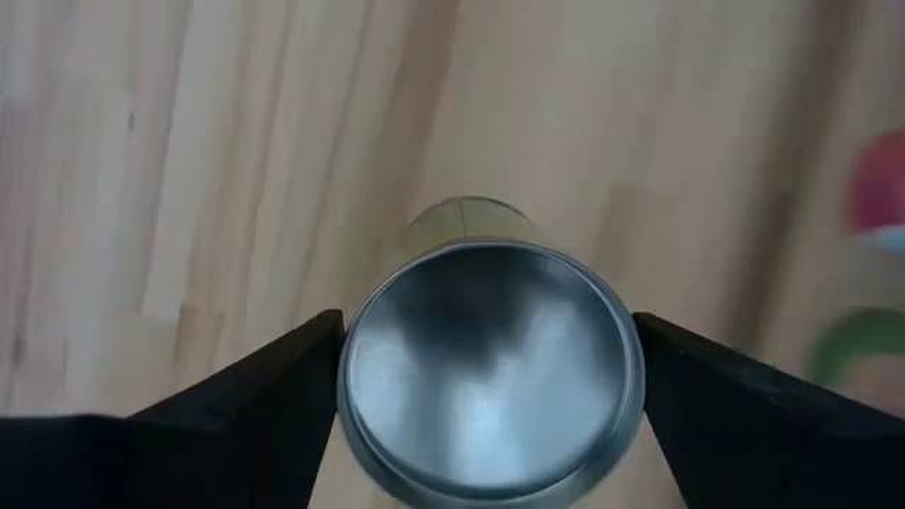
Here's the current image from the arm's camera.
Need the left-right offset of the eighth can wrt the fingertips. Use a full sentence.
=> The sideways correction needed to align the end effector with the eighth can is 3 mm left.
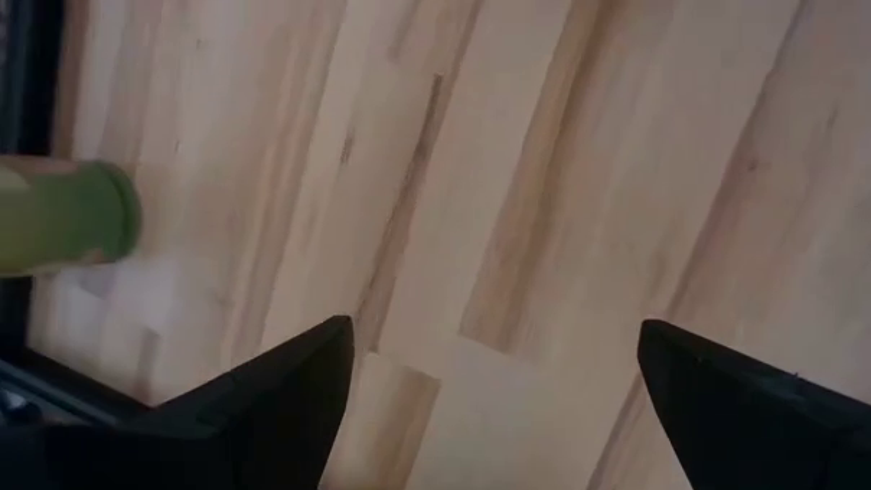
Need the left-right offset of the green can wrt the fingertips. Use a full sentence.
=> The sideways correction needed to align the end effector with the green can is 230 mm left.
